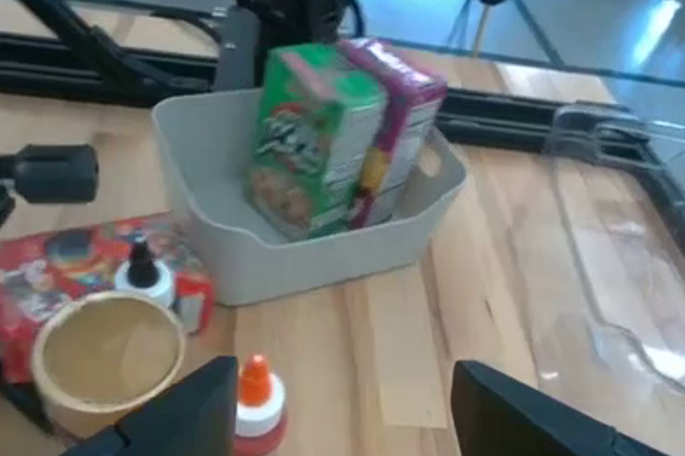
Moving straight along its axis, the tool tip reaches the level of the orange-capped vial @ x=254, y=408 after 0.102 metres.
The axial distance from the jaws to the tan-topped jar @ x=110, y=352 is 0.107 metres.
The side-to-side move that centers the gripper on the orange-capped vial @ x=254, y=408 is 0.031 metres to the left.
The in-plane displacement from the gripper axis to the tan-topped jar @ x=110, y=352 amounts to 0.089 metres to the left and 0.051 metres down.
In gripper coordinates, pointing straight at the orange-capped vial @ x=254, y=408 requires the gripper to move down.
